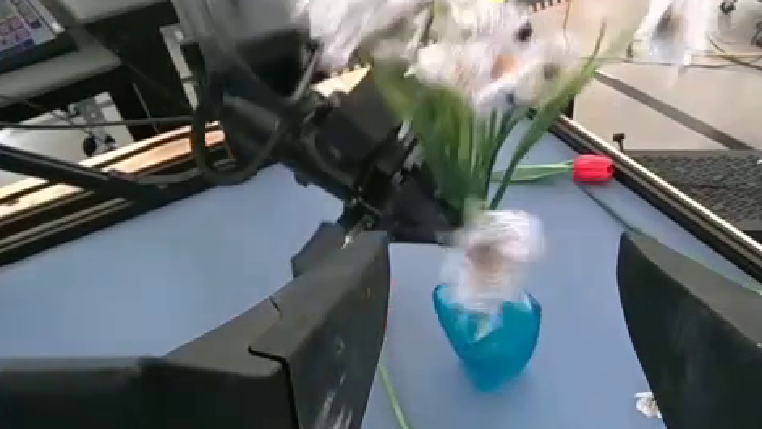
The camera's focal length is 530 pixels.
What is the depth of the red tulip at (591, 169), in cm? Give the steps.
Actual size ≈ 5.0 cm
Edges: (573, 169), (613, 169)
Apparent size = 613 - 573 = 40 px
Distance from the camera = focal length * actual size / apparent size = 530 * 5.0 / 40 = 66.2 cm
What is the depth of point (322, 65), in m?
0.289
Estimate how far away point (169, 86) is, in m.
0.968
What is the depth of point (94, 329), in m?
0.528
